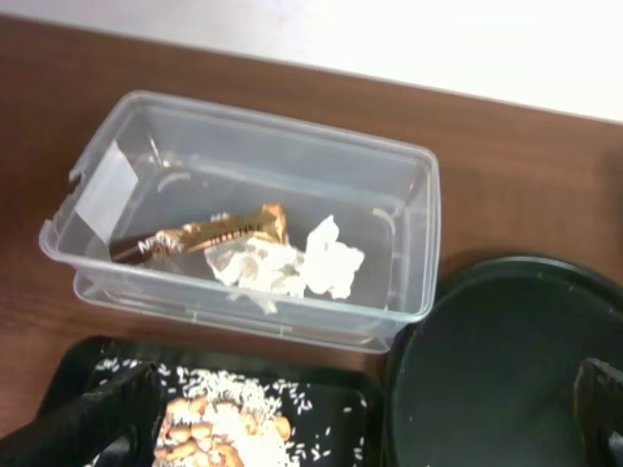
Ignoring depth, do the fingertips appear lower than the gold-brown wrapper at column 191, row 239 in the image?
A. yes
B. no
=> A
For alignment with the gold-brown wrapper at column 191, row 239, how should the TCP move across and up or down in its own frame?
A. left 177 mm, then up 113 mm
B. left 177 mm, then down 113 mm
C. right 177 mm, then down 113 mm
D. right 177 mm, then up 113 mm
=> B
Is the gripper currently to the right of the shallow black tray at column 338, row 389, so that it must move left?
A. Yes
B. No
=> A
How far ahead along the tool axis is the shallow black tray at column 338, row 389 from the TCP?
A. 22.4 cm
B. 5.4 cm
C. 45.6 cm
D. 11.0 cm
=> A
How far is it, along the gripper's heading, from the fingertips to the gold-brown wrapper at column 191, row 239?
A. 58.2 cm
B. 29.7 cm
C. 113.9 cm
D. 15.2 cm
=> B
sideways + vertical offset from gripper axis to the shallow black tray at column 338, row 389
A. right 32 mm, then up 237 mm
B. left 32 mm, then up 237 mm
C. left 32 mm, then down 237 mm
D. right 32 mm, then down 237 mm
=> C
